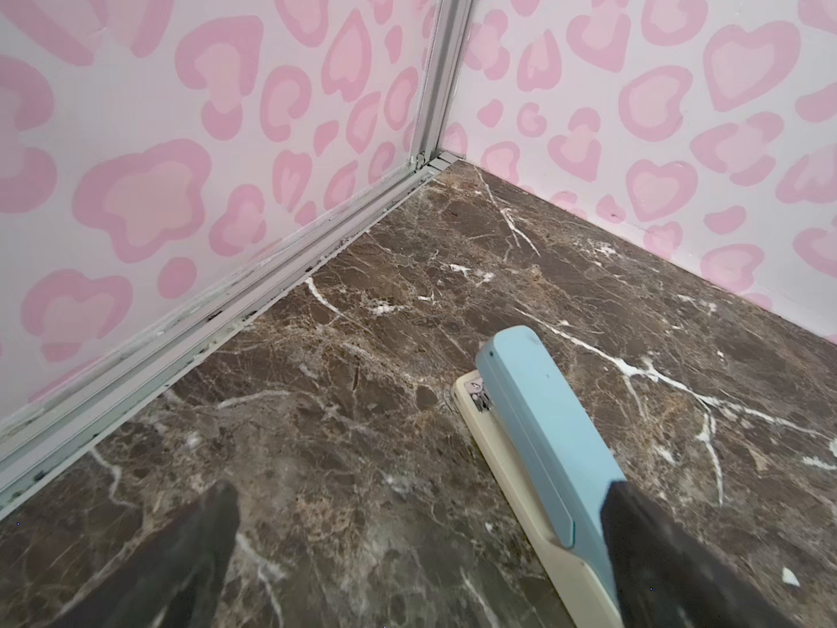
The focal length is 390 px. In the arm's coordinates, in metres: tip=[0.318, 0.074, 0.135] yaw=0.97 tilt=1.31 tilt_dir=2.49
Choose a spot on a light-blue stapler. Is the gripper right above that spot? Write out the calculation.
Light-blue stapler: pixel (533, 433)
Going straight down, the gripper lands at: (354, 619)
Error right in the image ~ 0.077 m
Error up in the image ~ 0.064 m
Image right, in the arm's axes = (cos(yaw), sin(yaw)) = (cos(0.97), sin(0.97)) = (0.565, 0.825)
Image up, in the arm's axes = (-sin(yaw), cos(yaw)) = (-0.825, 0.565)
Move = error right * image right + error up * image up = 0.077 * (0.565, 0.825) + 0.064 * (-0.825, 0.565) = (-0.009, 0.100) m
Goal = tip + move = (0.318, 0.074) + (-0.009, 0.100) = (0.309, 0.174) m
Distance to move = sqrt((-0.009)**2 + 0.100**2) = 0.100 m
Lined up (within 0.02 m)? 0.100 >= 0.02, so no
